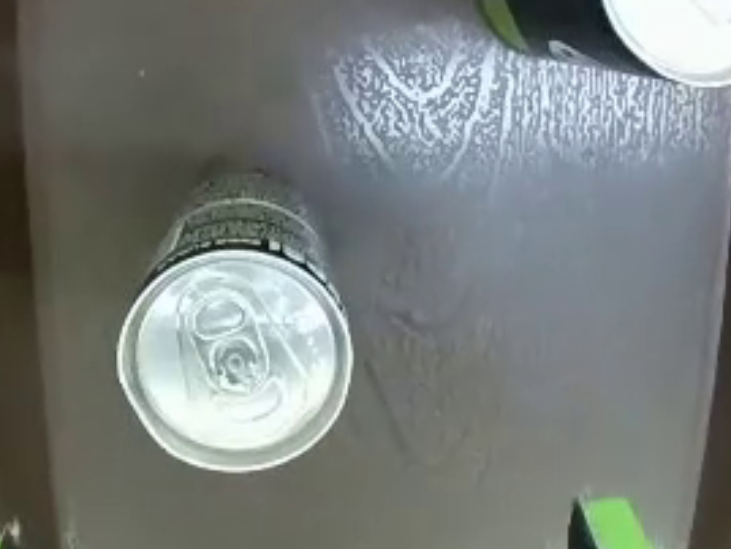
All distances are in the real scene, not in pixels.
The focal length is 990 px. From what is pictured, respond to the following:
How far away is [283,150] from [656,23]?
149 millimetres

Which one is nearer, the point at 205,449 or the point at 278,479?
the point at 205,449

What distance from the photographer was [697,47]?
0.679ft

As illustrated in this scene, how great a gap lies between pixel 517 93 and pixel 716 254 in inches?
3.82

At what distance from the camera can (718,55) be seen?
0.683ft

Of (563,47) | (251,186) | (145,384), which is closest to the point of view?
(145,384)

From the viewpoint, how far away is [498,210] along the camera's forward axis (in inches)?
13.17

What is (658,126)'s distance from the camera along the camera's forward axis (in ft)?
1.092

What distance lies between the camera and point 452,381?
0.350 m

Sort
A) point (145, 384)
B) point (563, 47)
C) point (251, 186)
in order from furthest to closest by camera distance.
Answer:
1. point (251, 186)
2. point (563, 47)
3. point (145, 384)

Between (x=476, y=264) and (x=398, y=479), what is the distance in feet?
0.278

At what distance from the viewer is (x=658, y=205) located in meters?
0.340

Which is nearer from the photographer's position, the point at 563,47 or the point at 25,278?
the point at 563,47

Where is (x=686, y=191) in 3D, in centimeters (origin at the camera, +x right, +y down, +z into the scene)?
(11.5, -2.9, 34.0)

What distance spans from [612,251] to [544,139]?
0.048 meters

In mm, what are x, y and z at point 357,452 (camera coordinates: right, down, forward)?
(-2, 64, 353)

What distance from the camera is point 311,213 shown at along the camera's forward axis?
327 mm

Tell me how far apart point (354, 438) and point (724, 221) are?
156 millimetres

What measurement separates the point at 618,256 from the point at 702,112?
0.195ft

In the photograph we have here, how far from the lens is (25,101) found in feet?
1.012

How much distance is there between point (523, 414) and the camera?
14.01 inches

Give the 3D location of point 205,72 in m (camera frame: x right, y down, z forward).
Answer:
(-0.051, -0.066, 0.312)
